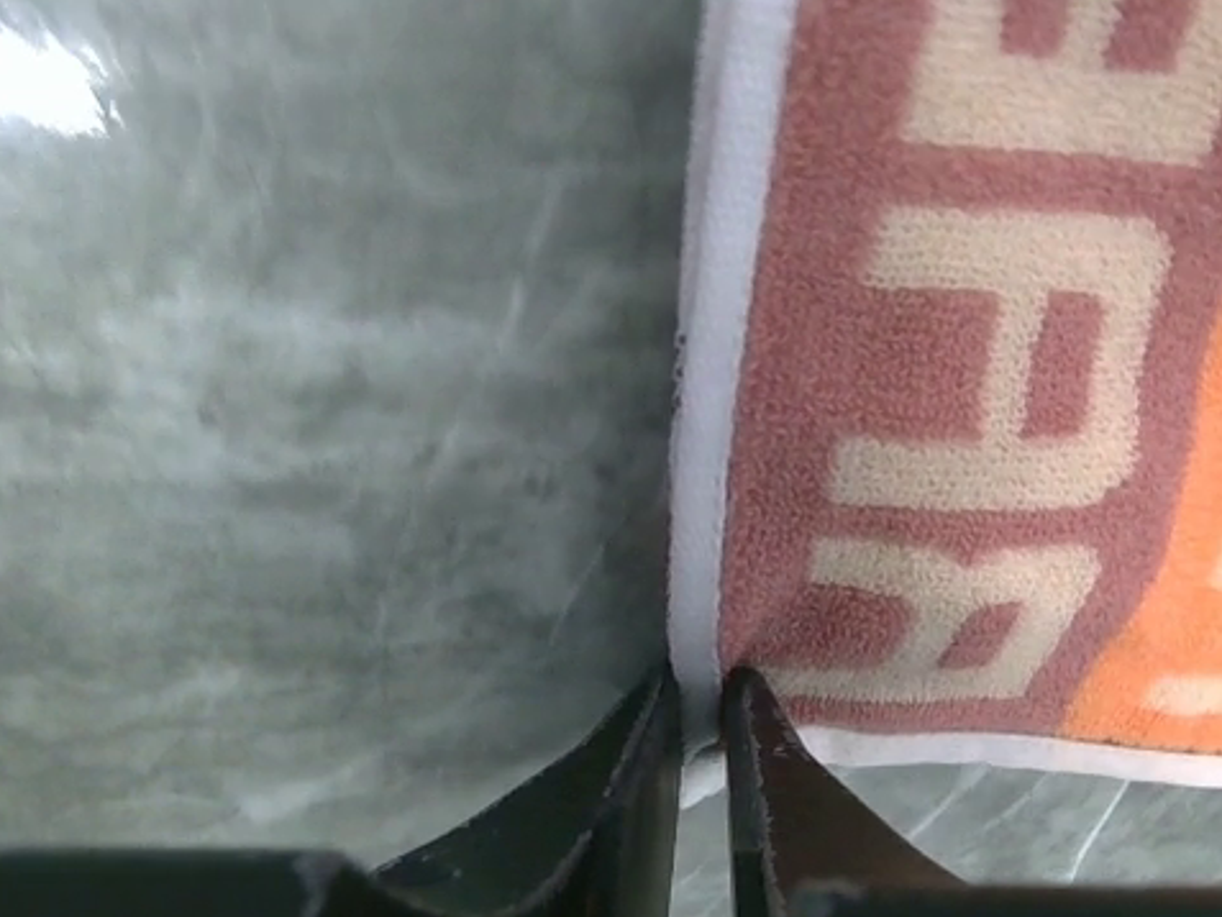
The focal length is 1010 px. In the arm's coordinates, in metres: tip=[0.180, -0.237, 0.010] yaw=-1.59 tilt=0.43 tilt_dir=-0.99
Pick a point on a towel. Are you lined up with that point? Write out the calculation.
Towel: pixel (1123, 382)
Spot straight below the gripper: (702, 686)
Error right in the image: about 0.051 m
Error up in the image: about 0.048 m
Image right, in the arm's axes = (cos(yaw), sin(yaw)) = (cos(-1.59), sin(-1.59)) = (-0.019, -1.000)
Image up, in the arm's axes = (-sin(yaw), cos(yaw)) = (1.000, -0.019)
Move = error right * image right + error up * image up = 0.051 * (-0.019, -1.000) + 0.048 * (1.000, -0.019) = (0.047, -0.052) m
New position = tip + move = (0.180, -0.237) + (0.047, -0.052) = (0.227, -0.289) m
Length of the move = sqrt(0.047^2 + (-0.052)^2) = 0.070 m
Lined up (within 0.02 m)? 0.070 >= 0.02, so no
